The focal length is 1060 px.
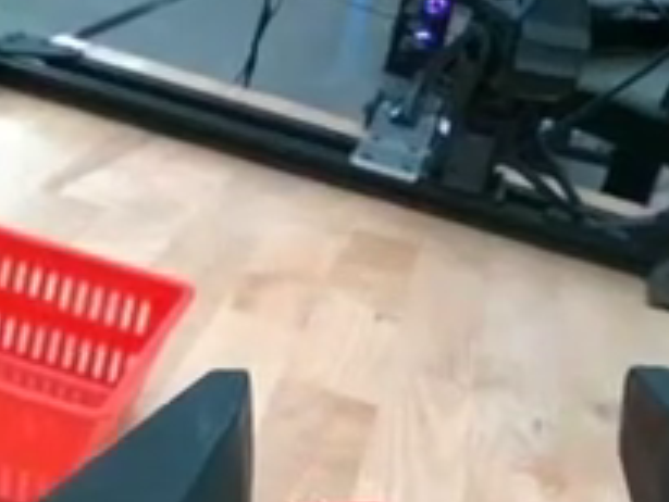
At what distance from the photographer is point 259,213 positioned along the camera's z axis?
0.69 meters

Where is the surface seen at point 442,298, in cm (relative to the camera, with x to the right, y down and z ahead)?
(6.5, 2.8, 64.5)

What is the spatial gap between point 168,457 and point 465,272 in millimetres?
616

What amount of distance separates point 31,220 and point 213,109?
0.26 meters

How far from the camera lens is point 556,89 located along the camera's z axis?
2.458 feet

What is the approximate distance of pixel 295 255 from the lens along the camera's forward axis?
64.7cm

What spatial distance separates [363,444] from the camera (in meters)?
0.48

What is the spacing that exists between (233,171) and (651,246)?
12.08 inches

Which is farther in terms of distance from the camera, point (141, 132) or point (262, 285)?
point (141, 132)

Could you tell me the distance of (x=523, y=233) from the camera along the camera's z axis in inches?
30.26

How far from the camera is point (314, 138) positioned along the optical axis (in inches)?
32.29

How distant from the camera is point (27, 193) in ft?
2.06

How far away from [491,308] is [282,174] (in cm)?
20.1

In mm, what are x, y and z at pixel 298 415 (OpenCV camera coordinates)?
(-16, 75, 487)

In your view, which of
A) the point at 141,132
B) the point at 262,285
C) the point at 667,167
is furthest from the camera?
the point at 667,167

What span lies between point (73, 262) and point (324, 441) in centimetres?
13.5

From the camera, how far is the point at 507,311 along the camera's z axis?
0.65 m

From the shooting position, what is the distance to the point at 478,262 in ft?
2.33

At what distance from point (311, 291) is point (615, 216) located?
11.96 inches

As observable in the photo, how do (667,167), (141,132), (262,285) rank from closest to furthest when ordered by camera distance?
(262,285), (141,132), (667,167)

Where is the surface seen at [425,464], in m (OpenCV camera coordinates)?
(0.041, 0.095, 0.477)

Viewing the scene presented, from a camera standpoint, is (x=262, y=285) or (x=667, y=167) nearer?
(x=262, y=285)
